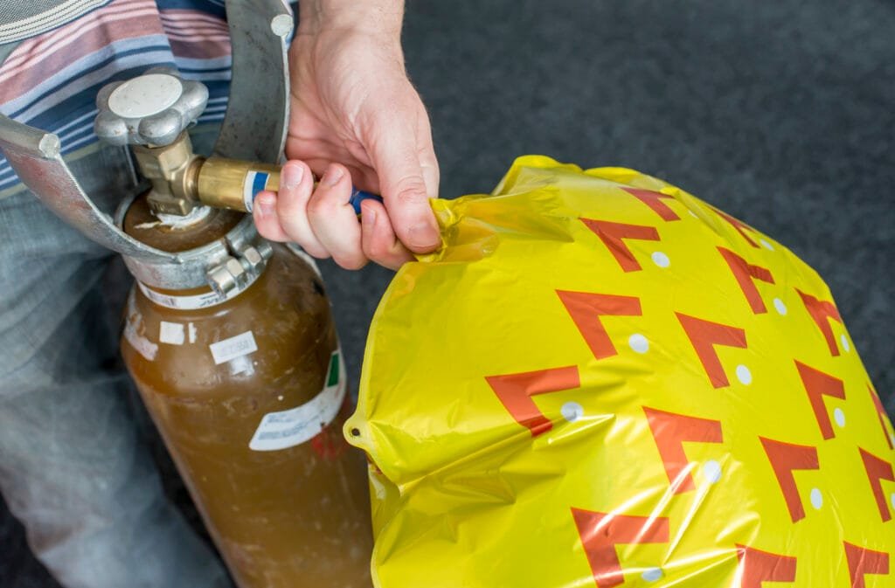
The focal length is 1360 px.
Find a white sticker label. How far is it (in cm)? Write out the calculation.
Location: (303, 414)
Edges: (254, 450), (344, 378)
Apparent size = √((344 - 254)² + (450 - 378)²) = 115 px
True size ≈ 7.1 cm
Distance from the camera = focal length × true size / apparent size = 1360 × 7.1 / 115 = 84.0 cm
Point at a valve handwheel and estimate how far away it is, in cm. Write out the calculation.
Location: (149, 108)
Edges: (95, 121), (208, 94)
Apparent size = √((208 - 95)² + (121 - 94)²) = 116 px
True size ≈ 5.9 cm
Distance from the camera = focal length × true size / apparent size = 1360 × 5.9 / 116 = 69.2 cm
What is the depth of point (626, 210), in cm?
73.0
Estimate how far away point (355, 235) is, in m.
0.73
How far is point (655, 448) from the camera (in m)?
0.64
